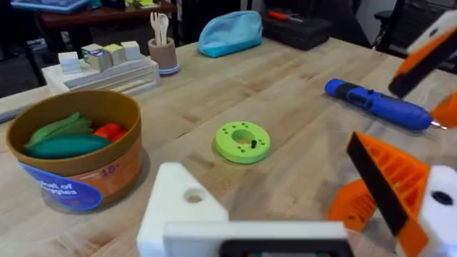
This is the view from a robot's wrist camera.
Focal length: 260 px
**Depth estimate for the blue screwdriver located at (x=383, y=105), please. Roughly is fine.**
Approximately 503 millimetres.

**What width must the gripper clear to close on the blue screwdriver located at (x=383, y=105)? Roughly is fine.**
Something like 46 millimetres.

